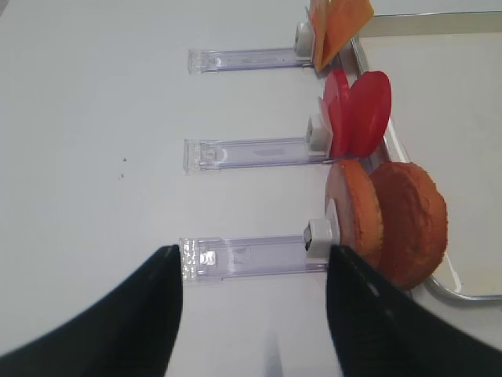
**Question:** What forward distance along the approach axis separates the fingertips from the buns at 393,220 (inches)? Round it. Leave out the unit.
**Answer:** 6

**Question:** left or right of the jaws: the buns at 393,220
**Answer:** right

